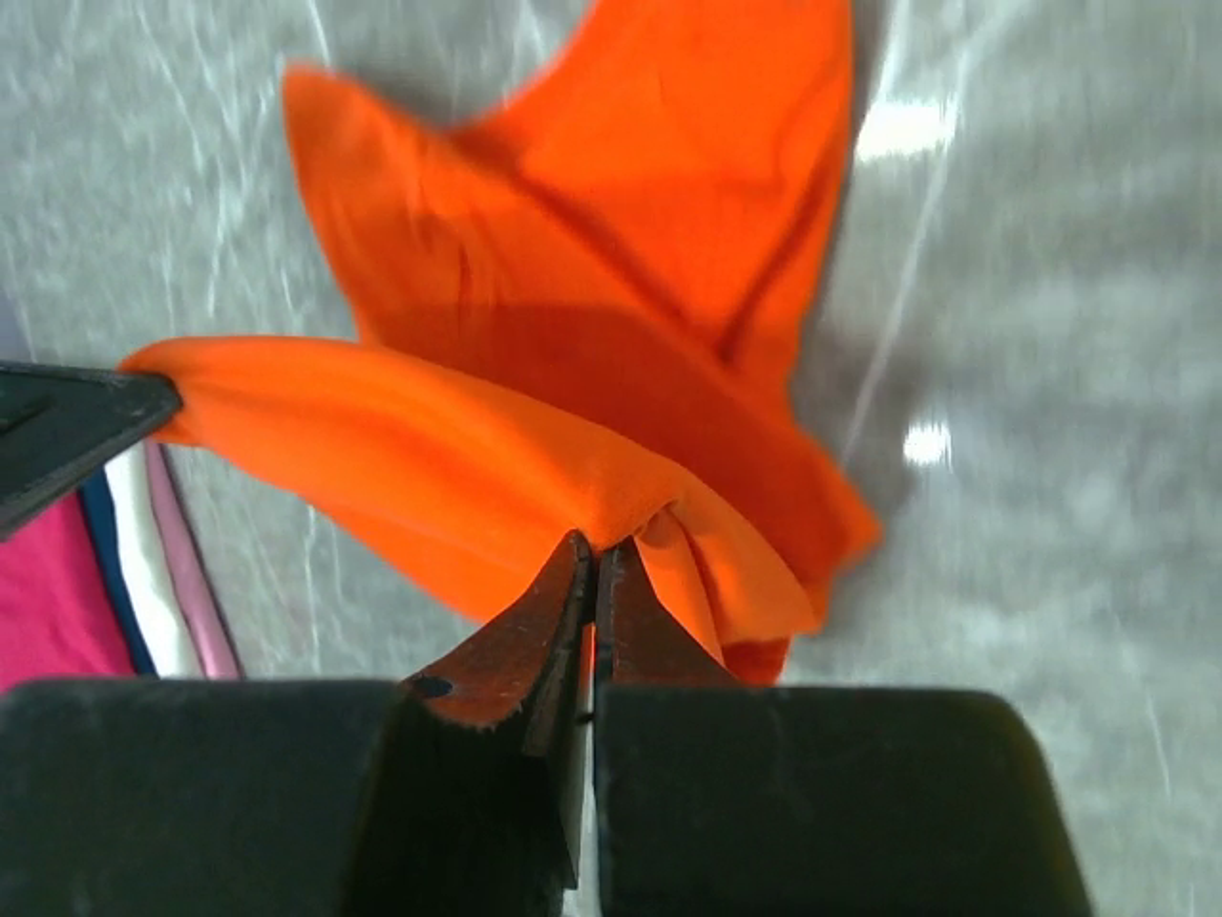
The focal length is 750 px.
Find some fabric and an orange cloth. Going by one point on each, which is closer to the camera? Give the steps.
Fabric: pixel (193, 593), depth ≈ 55.8 cm
Orange cloth: pixel (575, 272), depth ≈ 26.0 cm
Comparison: 26.0 < 55.8
Answer: orange cloth
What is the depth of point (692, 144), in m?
0.228
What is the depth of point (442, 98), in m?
0.290
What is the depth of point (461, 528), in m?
0.192
